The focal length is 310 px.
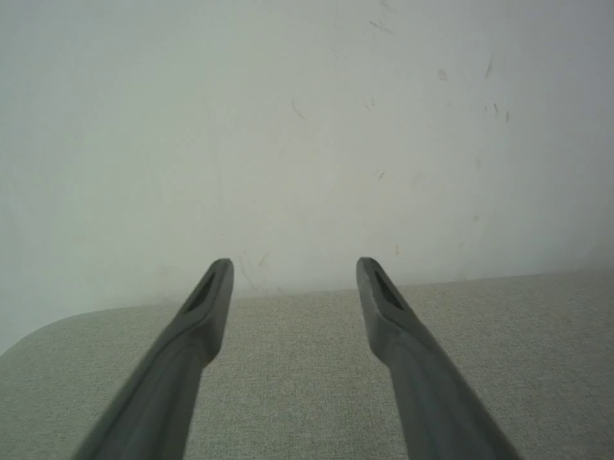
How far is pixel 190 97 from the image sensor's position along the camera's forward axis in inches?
16.07

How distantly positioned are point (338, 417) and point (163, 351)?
0.647 feet

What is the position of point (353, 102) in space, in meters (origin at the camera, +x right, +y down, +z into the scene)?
(0.063, -0.173, 0.420)

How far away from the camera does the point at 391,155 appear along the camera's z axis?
0.46 metres

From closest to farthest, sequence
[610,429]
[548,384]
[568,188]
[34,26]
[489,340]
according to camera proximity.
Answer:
[610,429] → [548,384] → [489,340] → [34,26] → [568,188]

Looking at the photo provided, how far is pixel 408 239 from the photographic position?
521 millimetres

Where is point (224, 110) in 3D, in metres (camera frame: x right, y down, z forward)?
(-0.111, -0.162, 0.417)

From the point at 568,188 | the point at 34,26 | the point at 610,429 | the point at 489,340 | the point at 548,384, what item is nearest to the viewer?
the point at 610,429

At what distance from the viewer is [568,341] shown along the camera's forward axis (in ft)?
0.82

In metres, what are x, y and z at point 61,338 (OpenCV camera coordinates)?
(-0.305, 0.135, 0.383)

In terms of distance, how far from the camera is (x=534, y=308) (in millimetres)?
293

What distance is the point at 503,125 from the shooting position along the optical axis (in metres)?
0.44

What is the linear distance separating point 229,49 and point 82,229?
14.13 inches

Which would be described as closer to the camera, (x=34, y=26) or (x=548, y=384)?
(x=548, y=384)

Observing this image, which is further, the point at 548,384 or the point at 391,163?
the point at 391,163

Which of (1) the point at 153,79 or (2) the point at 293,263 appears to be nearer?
(1) the point at 153,79

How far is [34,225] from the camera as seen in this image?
0.48m

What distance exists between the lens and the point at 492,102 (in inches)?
16.79

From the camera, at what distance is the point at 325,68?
0.40 metres

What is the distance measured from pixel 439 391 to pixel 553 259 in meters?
0.63

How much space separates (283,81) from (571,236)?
0.54 metres

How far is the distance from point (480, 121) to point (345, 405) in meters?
0.41

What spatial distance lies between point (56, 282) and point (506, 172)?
761mm
